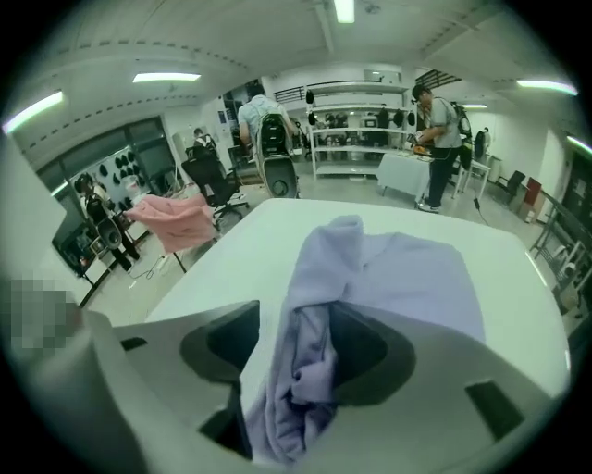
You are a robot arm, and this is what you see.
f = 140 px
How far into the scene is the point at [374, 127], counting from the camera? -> about 2.0 metres
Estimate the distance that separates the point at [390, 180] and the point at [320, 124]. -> about 1.9 metres
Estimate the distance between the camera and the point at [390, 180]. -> about 1.7 metres
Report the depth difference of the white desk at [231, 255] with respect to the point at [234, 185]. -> about -1.6 metres
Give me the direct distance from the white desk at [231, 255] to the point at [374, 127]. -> about 3.2 metres
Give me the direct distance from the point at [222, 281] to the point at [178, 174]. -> about 4.5 metres
